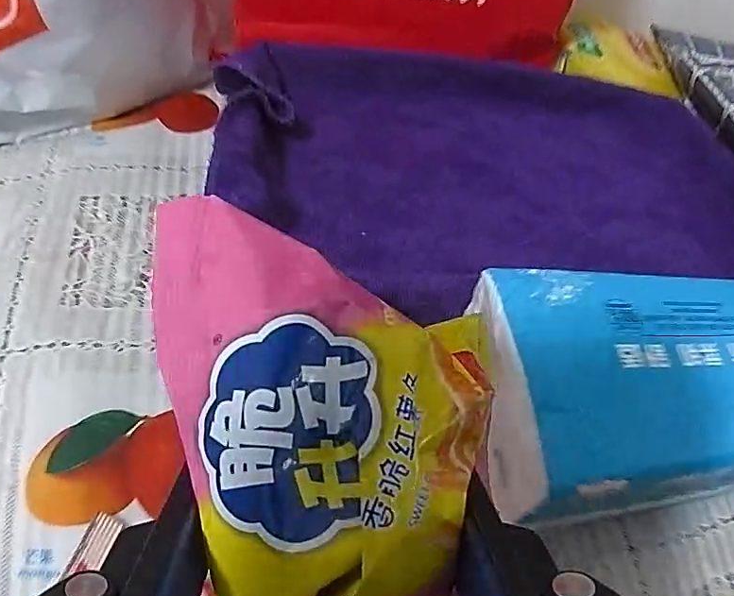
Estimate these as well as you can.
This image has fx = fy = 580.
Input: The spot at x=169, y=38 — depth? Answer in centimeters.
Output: About 32.3cm.
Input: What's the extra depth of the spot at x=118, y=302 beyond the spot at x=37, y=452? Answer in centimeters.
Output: Depth difference is 5.1cm.
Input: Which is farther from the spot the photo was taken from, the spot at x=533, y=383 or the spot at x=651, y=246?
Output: The spot at x=651, y=246.
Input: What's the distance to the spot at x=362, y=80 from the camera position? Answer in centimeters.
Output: 36.0cm, roughly.
